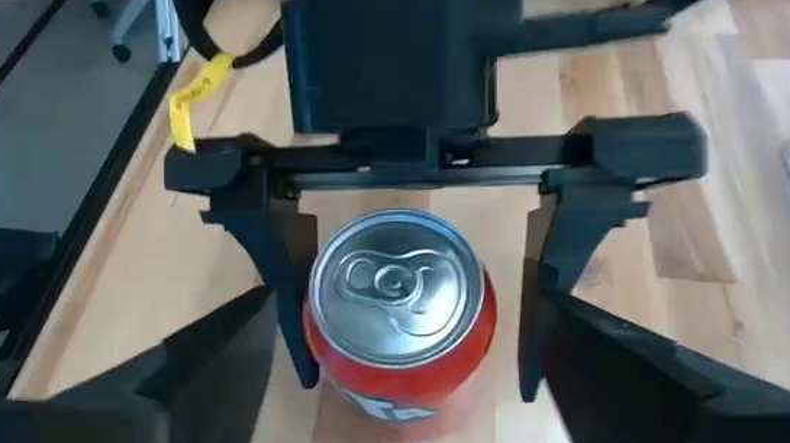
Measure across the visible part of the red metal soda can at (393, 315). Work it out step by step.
Actual size ≈ 5.9 cm
Edge pixels: (311, 288), (488, 347)
Size in pixels = √((488 − 311)² + (347 − 288)²) = 187 px
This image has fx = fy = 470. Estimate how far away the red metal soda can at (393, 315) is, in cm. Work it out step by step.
Distance = focal length × actual size ÷ size in pixels = 470 × 5.9 ÷ 187 = 14.8 cm
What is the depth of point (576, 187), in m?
0.15
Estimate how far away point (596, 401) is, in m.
0.08
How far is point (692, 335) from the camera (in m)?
0.24
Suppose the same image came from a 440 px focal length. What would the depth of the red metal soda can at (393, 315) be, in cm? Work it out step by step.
Distance = focal length × actual size ÷ size in pixels = 440 × 5.9 ÷ 187 = 13.9 cm
